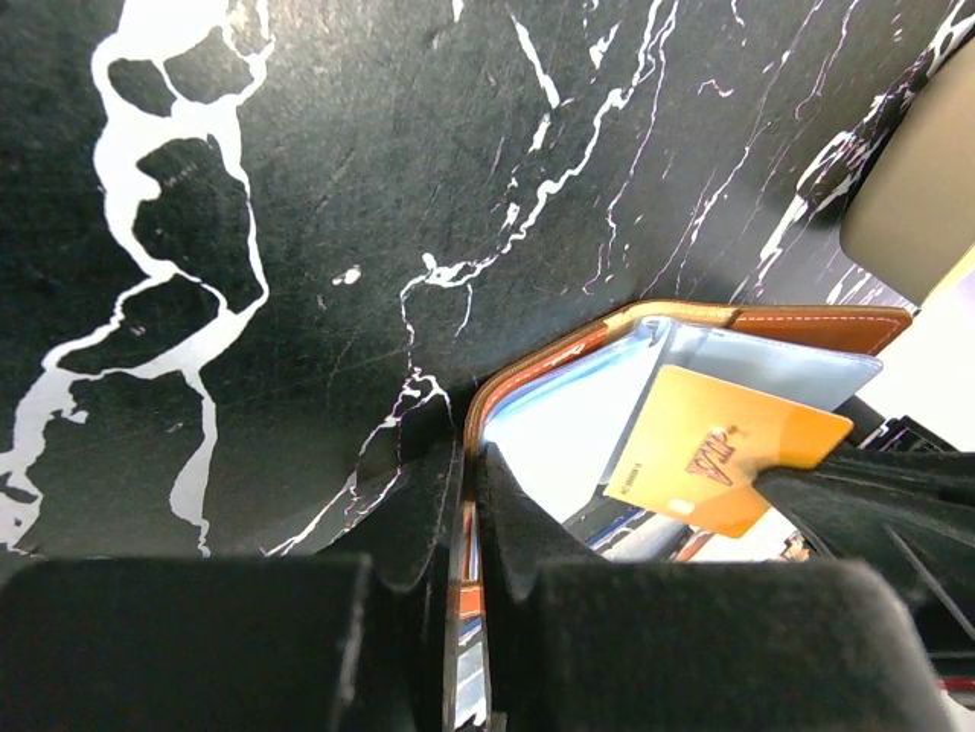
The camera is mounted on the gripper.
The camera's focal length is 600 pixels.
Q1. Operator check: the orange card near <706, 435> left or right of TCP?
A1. right

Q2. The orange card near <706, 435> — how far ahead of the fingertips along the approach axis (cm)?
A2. 2.7 centimeters

